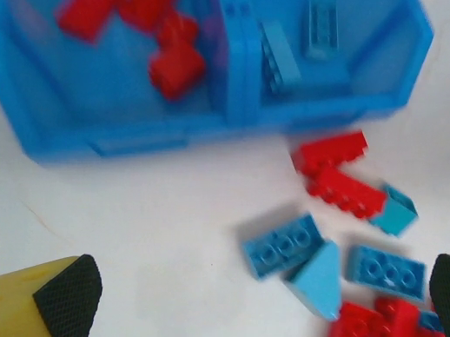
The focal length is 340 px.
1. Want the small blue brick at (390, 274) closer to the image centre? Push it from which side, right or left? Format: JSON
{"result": "right"}
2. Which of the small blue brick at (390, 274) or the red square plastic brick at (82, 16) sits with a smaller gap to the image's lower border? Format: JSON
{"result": "the small blue brick"}
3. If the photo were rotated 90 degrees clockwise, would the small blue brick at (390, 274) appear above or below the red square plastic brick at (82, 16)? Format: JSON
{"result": "below"}
